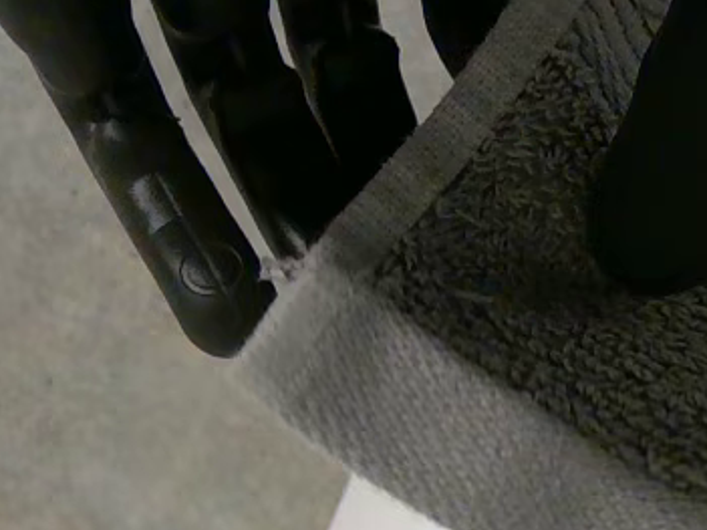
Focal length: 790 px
measured depth of point (178, 510): 0.56 m
range point (172, 478) to point (105, 224): 0.18 m
sensor-to-point (71, 446) distance: 0.55 m
